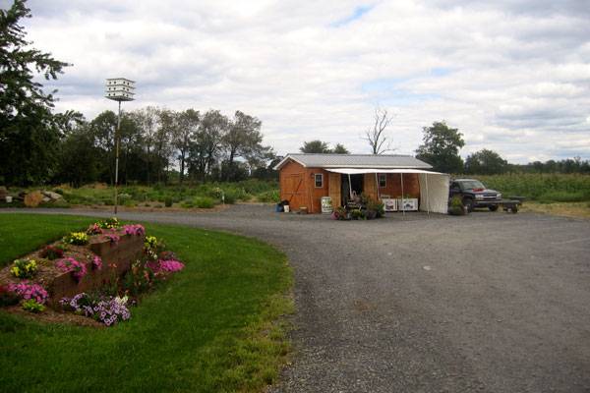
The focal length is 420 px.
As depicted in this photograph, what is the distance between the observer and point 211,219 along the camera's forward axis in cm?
1802

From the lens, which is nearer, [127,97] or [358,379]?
[358,379]

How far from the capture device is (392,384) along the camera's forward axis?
357 centimetres

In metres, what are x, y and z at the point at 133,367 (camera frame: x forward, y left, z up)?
(3.76, 1.46, -1.55)

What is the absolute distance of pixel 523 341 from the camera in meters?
4.48

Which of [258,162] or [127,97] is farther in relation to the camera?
[258,162]

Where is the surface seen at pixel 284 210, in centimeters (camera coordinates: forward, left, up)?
(2378, 59, -81)

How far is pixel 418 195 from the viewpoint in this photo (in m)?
25.2

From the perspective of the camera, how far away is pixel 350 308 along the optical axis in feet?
19.3

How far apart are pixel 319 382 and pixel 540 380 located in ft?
6.20

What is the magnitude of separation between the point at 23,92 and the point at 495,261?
34.2ft

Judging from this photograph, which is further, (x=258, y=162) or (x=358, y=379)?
(x=258, y=162)

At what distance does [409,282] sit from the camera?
727 centimetres

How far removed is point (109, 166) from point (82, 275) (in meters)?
43.9

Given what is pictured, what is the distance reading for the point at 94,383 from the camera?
340cm

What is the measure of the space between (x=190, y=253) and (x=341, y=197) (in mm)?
18206

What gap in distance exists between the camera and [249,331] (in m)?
4.89

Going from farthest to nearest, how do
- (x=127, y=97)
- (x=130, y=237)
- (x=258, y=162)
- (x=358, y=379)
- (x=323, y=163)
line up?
(x=258, y=162) → (x=323, y=163) → (x=127, y=97) → (x=130, y=237) → (x=358, y=379)

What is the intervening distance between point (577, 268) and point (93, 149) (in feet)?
154

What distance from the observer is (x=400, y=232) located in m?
14.2

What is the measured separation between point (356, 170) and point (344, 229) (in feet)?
26.1

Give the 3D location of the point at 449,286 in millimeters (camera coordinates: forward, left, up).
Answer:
(6973, -2594, -1507)

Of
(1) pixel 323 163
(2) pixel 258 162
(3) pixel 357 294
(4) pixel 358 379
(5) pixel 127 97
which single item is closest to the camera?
(4) pixel 358 379
